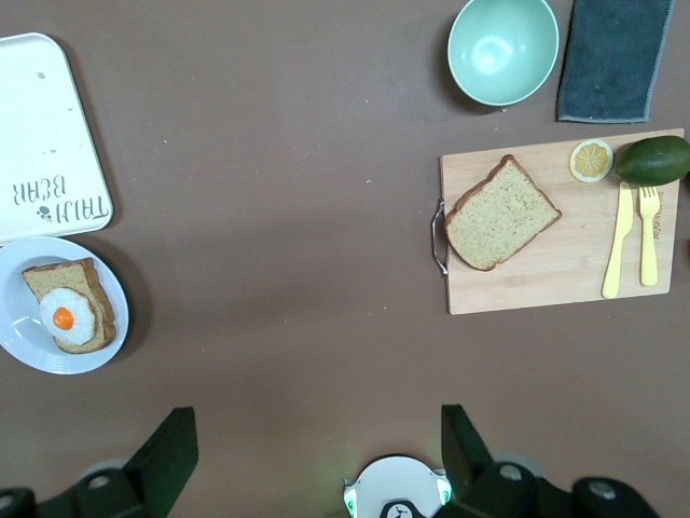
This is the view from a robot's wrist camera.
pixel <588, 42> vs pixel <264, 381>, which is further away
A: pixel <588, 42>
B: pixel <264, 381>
B
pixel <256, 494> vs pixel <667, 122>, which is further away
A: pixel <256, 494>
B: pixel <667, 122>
A
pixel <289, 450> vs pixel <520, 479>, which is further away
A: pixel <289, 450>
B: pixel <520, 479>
A
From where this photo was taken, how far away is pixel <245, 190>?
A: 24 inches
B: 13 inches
A
